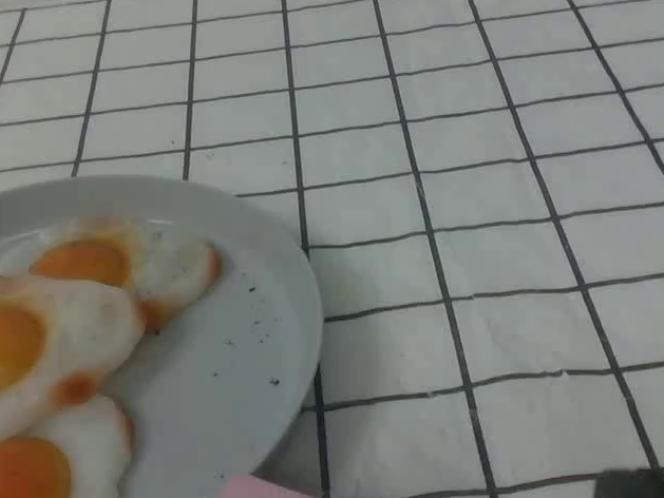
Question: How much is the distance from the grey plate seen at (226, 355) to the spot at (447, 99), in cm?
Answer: 17.6 centimeters

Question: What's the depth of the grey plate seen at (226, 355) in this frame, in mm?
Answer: 325 millimeters

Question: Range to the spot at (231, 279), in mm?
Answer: 354 millimeters

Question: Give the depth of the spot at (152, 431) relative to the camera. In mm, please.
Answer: 304 millimeters

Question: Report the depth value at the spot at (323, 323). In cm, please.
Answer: 33.7 centimeters

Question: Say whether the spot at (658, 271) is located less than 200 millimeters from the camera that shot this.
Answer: No

